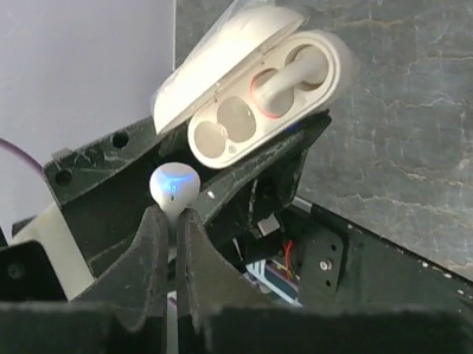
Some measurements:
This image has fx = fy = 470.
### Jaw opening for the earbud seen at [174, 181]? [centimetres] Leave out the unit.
1.5

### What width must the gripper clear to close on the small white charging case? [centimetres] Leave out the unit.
3.9

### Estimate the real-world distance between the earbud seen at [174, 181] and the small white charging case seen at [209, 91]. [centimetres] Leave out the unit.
3.2

